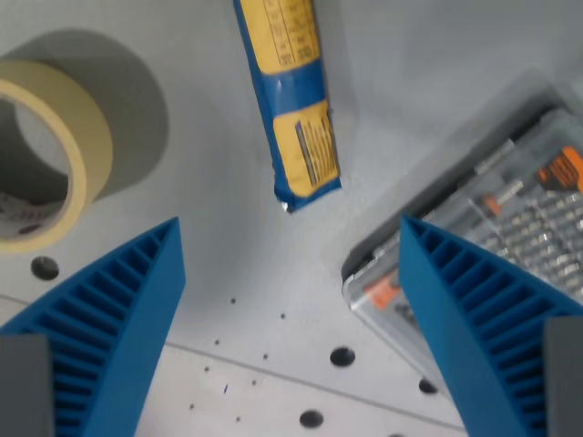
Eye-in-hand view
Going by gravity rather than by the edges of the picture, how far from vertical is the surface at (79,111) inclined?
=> 1°
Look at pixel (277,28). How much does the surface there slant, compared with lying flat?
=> 3°
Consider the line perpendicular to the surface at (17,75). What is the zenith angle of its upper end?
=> 90°
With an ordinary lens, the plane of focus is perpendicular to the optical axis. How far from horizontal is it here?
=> 23°
